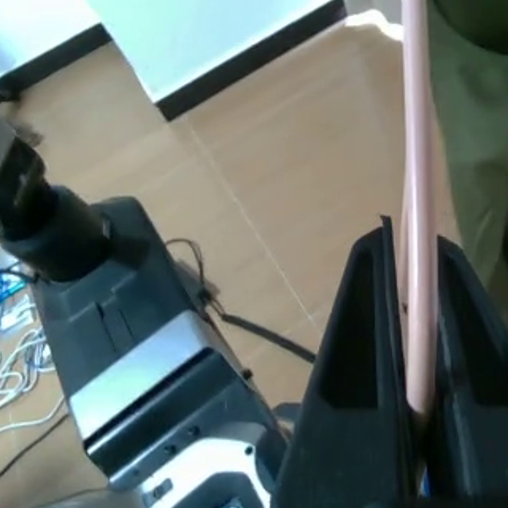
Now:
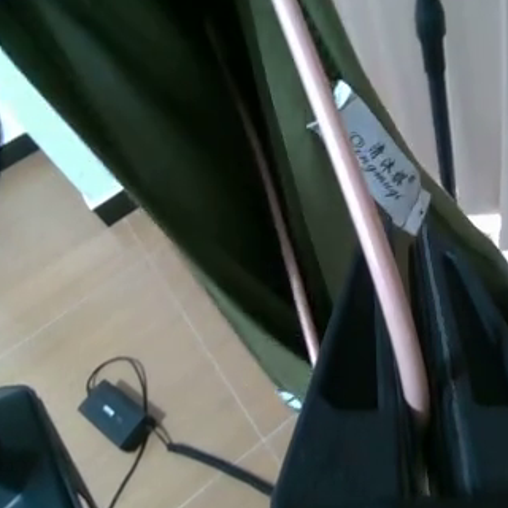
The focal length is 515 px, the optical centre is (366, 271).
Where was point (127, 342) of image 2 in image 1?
[186, 227]
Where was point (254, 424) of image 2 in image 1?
[302, 305]
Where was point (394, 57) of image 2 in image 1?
out of view
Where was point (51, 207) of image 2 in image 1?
[114, 101]
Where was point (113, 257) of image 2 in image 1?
[171, 152]
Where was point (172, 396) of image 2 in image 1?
[225, 275]
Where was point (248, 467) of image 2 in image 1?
[295, 339]
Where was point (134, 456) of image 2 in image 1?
hidden
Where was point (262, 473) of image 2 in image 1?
[307, 346]
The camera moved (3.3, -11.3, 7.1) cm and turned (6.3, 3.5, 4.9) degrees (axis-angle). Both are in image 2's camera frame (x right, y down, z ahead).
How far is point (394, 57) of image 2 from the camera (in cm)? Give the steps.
Same point in image 1: out of view, so can't triangulate
Estimated depth ≈ 100.5 cm
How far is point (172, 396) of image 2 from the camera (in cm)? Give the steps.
Same point in image 1: (225, 275)
Lens distortion: small
Without the rotation = (225, 275) rotated by (-6.3, -3.5, -4.9) degrees = (193, 346)
Shift in y = 346 − 396 = -50 px
Pixels from centre = 346 − 271 = 75 px
Depth = (focal length × move down − pixels from centre × move ahead) / shift = (515 × (-11.3) − 75 × 7.1) / (-50) = (-5819.5 − 532.5) / (-50) = -6352 / (-50) = 127.0 cm
